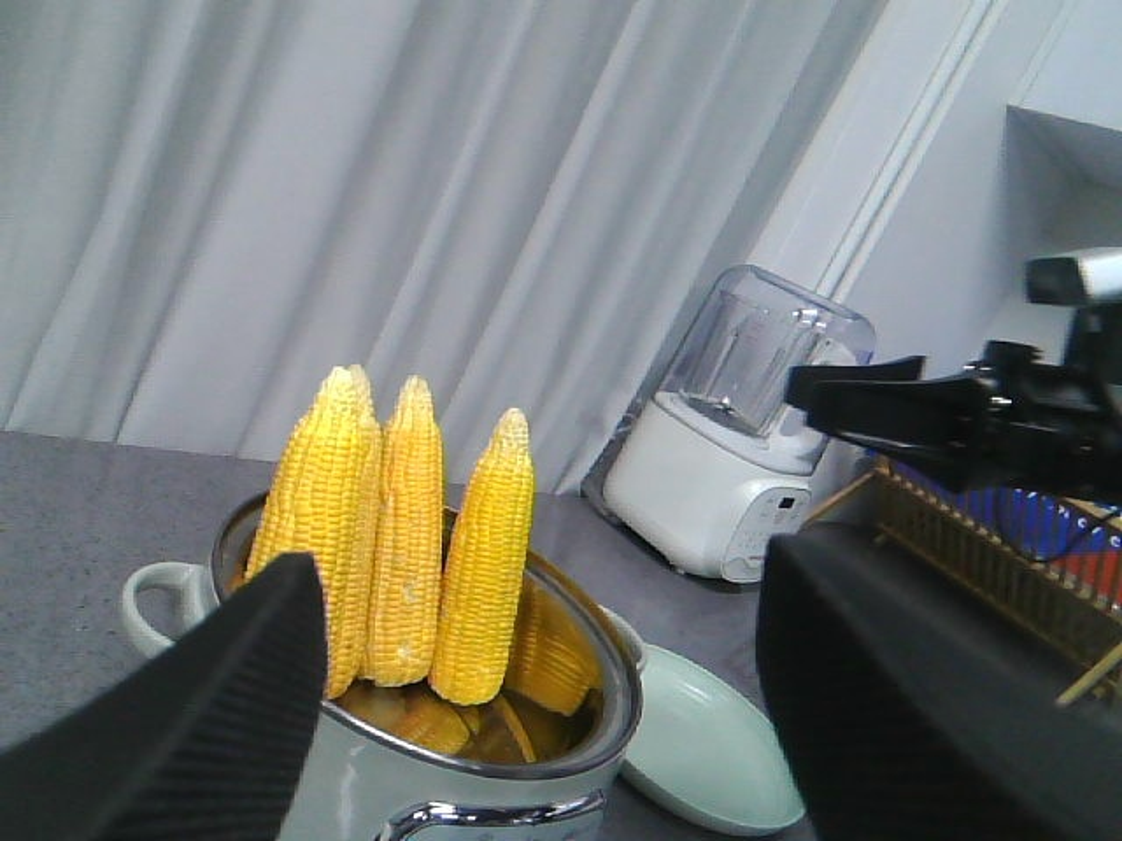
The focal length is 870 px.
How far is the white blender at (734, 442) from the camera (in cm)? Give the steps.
Real size ≈ 36.2 cm
Edge pixels: (668, 561), (816, 296)
Size in the image = √((816 - 668)² + (561 - 296)²) = 304 px
Depth = focal length × real size / size in the image = 870 × 36.2 / 304 = 103.6 cm
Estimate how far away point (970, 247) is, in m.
1.384
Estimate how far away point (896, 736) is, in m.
0.080
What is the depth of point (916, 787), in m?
0.076
